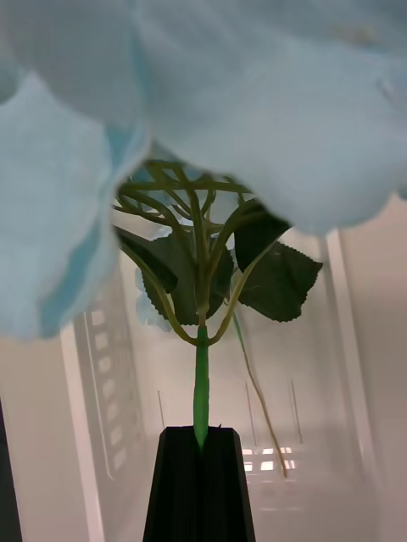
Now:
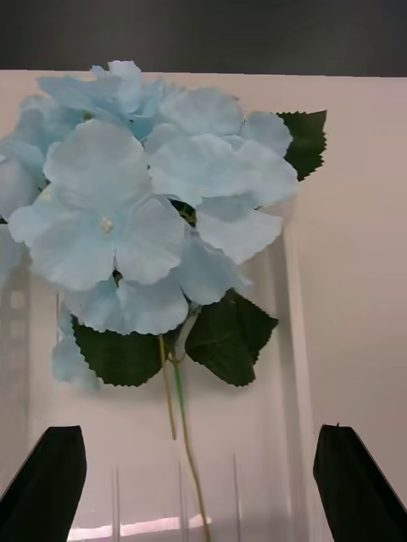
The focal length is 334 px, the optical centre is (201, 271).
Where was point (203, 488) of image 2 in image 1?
[266, 403]
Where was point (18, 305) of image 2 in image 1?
[113, 270]
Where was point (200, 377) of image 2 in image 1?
[256, 316]
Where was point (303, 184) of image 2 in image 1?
hidden
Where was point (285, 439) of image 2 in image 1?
[336, 366]
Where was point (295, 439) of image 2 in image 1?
[344, 366]
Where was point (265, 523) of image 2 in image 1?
[321, 432]
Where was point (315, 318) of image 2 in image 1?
[363, 258]
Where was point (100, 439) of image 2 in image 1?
[183, 365]
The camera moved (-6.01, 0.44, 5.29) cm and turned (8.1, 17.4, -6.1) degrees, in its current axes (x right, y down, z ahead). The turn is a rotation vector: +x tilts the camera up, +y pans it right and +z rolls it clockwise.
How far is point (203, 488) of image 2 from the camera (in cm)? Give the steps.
Match in image 1: (266, 403)
Lens distortion: small
With the camera's turn undone = (266, 403) rotated by (-8.1, -17.4, 6.1) degrees = (147, 461)
Parallax in x = 147 − 203 = -56 px
Pixels from centre = 147 − 201 = -54 px
Depth = (focal length × move right − pixels from centre × move ahead) / parallax = (334 × (-6.01) − (-54) × 5.29) / (-56) = (-2007.34 − (-285.66)) / (-56) = -1721.68 / (-56) = 30.7 cm
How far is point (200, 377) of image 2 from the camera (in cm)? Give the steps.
Match in image 1: (256, 316)
Lens distortion: small
With the camera's turn undone = (256, 316) rotated by (-8.1, -17.4, 6.1) degrees = (146, 366)
Parallax in x = 146 − 200 = -54 px
Pixels from centre = 146 − 201 = -55 px
Depth = (focal length × move right − pixels from centre × move ahead) / parallax = (334 × (-6.01) − (-55) × 5.29) / (-54) = (-2007.34 − (-290.95)) / (-54) = -1716.39 / (-54) = 31.8 cm
